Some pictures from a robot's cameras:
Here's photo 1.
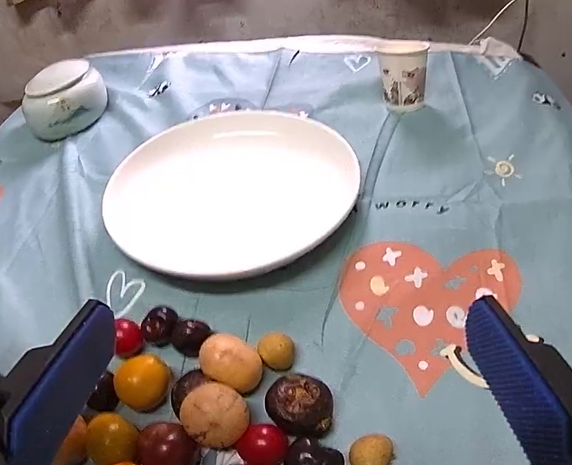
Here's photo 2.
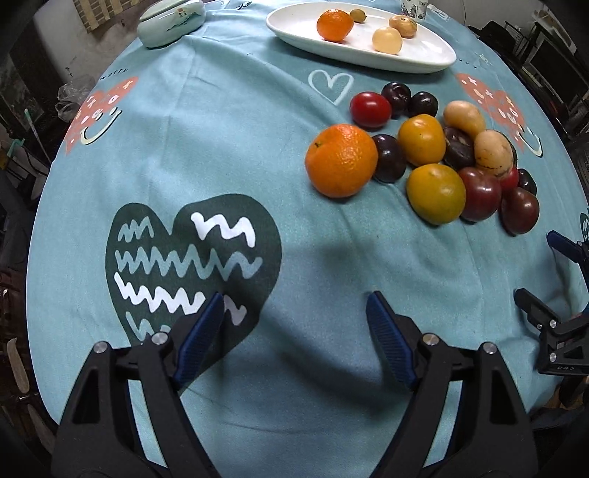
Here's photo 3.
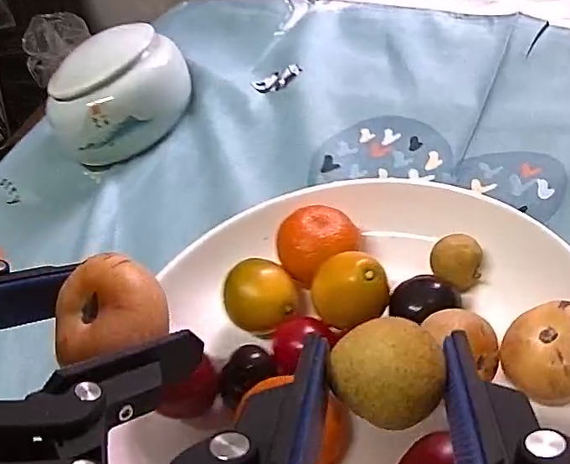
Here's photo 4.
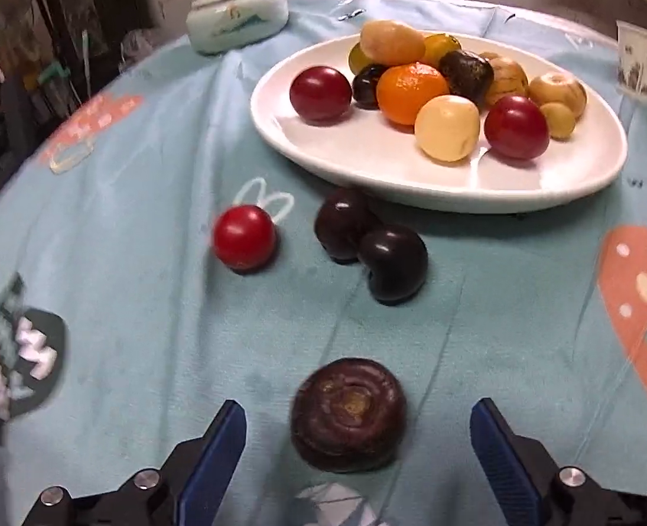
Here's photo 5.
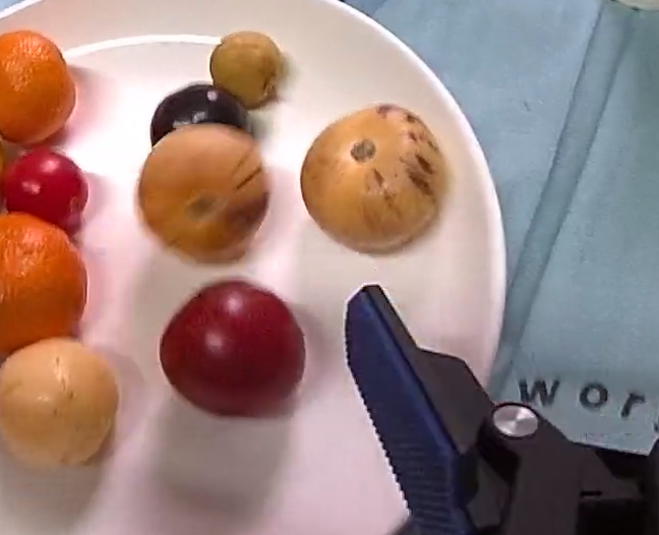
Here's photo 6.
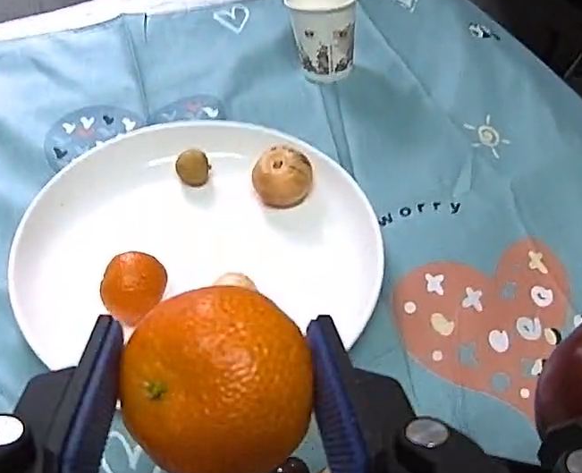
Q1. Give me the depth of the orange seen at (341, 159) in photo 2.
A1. 11.1 centimeters

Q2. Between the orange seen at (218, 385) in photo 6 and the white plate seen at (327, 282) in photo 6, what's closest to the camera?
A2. The orange

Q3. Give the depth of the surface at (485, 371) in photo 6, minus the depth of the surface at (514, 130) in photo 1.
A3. -10.4 centimeters

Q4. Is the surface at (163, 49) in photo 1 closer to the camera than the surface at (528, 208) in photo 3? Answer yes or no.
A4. No

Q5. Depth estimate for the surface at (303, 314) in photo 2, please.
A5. 11.6 centimeters

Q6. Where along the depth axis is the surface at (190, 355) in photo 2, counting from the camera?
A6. 7.0 centimeters

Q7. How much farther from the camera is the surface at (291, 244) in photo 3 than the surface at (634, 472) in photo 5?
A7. 17.8 centimeters

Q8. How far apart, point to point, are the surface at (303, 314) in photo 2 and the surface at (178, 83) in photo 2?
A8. 26.1 centimeters

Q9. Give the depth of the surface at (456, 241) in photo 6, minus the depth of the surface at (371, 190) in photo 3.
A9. 12.4 centimeters

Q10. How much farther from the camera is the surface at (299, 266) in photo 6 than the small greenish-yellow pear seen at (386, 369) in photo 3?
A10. 28.1 centimeters

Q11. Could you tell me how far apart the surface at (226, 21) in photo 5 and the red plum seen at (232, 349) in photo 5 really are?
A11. 14.1 centimeters

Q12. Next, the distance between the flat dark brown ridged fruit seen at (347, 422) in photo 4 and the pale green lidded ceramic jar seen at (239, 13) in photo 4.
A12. 44.6 centimeters

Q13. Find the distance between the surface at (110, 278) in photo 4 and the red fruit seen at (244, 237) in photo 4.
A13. 9.8 centimeters

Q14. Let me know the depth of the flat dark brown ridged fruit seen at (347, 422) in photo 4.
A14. 11.0 centimeters

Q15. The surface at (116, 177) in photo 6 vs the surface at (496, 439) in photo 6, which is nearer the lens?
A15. The surface at (496, 439) in photo 6

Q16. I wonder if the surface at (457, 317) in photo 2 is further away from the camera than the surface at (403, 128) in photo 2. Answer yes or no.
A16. No

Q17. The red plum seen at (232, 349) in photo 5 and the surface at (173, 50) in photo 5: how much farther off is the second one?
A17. 7.9 centimeters

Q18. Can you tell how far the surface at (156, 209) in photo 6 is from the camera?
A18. 41.5 centimeters

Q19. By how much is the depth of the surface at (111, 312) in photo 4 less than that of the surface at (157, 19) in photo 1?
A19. 95.6 centimeters

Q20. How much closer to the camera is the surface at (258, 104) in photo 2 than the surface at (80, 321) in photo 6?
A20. 17.2 centimeters

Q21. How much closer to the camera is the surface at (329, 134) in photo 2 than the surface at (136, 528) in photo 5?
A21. 5.2 centimeters

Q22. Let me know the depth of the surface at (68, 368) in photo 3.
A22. 12.5 centimeters

